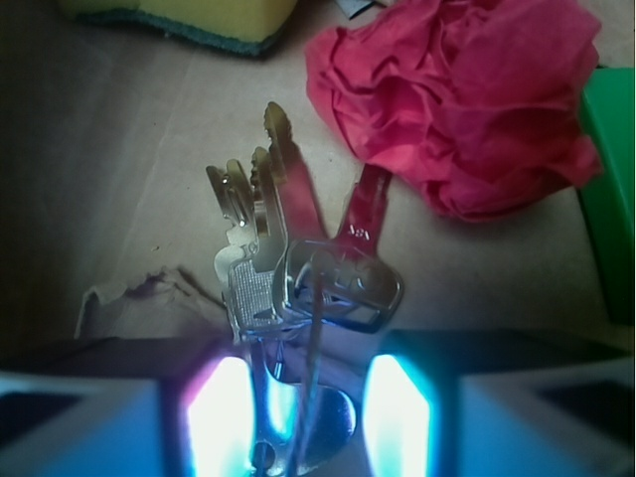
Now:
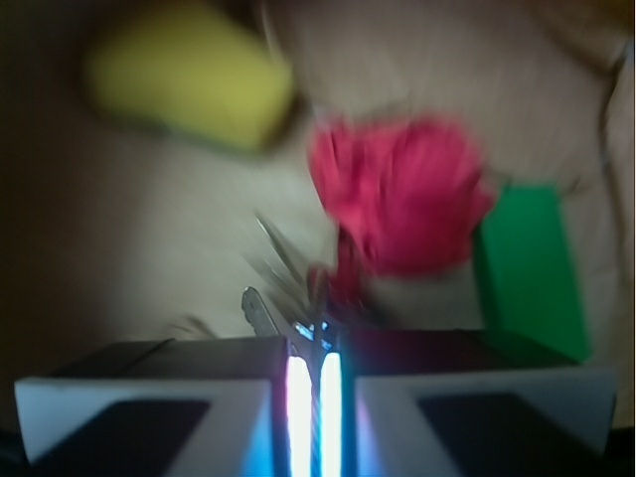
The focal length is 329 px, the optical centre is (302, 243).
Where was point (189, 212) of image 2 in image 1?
[177, 132]
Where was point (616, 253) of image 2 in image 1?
out of view
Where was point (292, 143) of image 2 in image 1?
[312, 38]
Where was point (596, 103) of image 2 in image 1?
out of view
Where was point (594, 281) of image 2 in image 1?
out of view
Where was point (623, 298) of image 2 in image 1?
out of view
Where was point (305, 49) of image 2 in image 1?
out of view
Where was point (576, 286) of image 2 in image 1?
out of view
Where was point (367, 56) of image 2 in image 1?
out of view
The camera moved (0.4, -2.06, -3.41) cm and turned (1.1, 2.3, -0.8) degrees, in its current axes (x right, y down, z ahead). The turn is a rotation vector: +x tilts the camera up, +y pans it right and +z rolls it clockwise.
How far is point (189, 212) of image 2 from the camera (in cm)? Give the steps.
In image 1: (177, 132)
Lens distortion: small
Without the rotation = (177, 132) rotated by (-1.1, -2.3, 0.8) degrees = (164, 135)
Parallax in y = 135 - 212 = -77 px
Pixels from centre = 135 - 243 = -108 px
Depth = (focal length * move down - pixels from centre * move ahead) / parallax = (329 * (-2.06) - (-108) * (-3.41)) / (-77) = (-677.74 - 368.28) / (-77) = -1046.02 / (-77) = 13.6 cm
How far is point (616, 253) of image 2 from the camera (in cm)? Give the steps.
In image 1: out of view, so can't triangulate
Estimated depth ~ 11.2 cm
